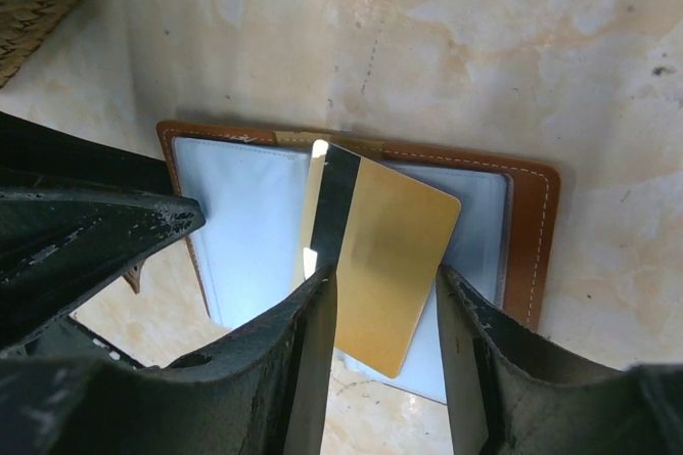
<question>What is the separation between the fingertips and the gold card?</question>
<answer>1.9 cm</answer>
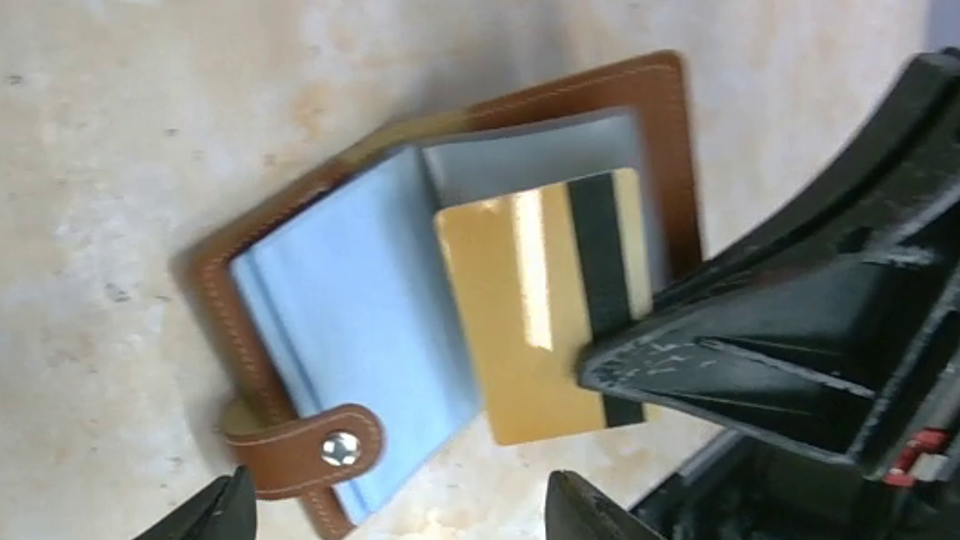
<question>What is the separation between the fingertips and the brown leather wallet?</question>
<answer>6.1 cm</answer>
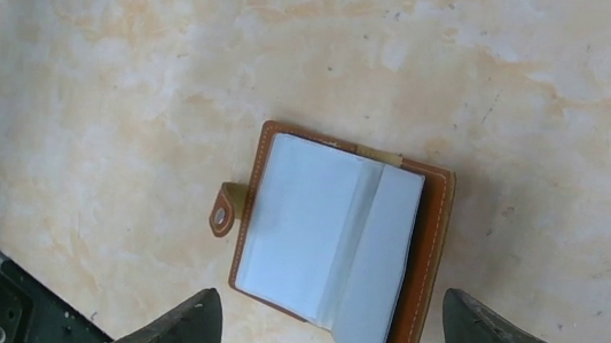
<question>What is the separation between the fingertips and the brown leather wallet?</question>
<answer>15.6 cm</answer>
